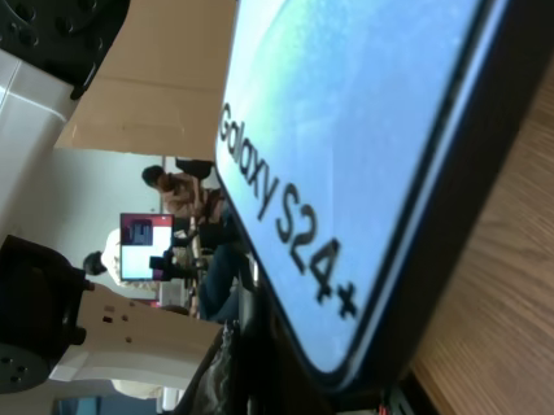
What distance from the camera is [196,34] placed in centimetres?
84.8

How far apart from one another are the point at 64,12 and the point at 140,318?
0.796ft

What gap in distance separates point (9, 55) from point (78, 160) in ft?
12.980

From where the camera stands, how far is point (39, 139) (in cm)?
20.3

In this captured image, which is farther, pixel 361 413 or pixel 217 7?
pixel 217 7

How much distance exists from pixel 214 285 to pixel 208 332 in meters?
2.047

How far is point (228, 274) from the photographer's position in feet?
7.819

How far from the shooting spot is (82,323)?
0.304 metres

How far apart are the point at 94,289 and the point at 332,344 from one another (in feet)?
1.042

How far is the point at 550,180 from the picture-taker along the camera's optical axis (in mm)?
307

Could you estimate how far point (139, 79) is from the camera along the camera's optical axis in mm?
864

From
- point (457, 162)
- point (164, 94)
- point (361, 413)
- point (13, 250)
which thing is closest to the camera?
point (457, 162)

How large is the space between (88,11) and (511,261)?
1.109ft

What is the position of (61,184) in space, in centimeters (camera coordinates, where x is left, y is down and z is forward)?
(192.6, -20.3, 369.0)

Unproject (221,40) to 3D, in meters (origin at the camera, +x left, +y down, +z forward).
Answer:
(0.116, -0.346, 0.859)

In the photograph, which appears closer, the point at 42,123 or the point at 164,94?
the point at 42,123

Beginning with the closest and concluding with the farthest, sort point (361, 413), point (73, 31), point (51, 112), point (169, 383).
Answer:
point (73, 31)
point (51, 112)
point (169, 383)
point (361, 413)

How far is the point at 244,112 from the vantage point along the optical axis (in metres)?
0.084

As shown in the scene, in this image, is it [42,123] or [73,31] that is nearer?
[73,31]

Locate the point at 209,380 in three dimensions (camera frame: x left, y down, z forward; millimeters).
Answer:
(11, 28, 68)

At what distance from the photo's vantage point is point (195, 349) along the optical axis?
0.354 metres

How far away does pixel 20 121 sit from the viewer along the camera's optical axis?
0.193 m

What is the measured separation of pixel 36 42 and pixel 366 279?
18.5 cm
